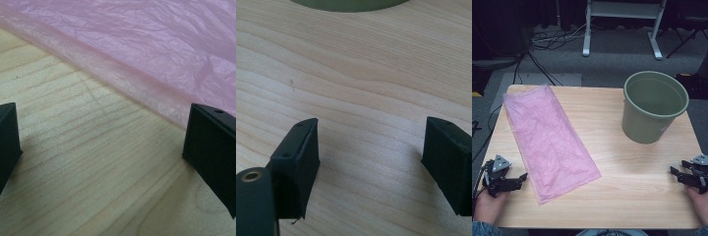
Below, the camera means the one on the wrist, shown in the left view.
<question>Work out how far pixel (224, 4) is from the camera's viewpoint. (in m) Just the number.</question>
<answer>0.161</answer>
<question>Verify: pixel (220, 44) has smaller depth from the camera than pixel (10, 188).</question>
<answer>No</answer>
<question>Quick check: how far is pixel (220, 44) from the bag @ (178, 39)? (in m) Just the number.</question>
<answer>0.024</answer>
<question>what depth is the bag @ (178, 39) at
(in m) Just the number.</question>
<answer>0.142</answer>
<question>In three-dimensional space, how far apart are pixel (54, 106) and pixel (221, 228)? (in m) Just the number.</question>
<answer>0.088</answer>
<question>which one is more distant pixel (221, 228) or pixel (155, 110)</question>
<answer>pixel (155, 110)</answer>
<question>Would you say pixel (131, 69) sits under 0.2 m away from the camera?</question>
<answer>Yes</answer>
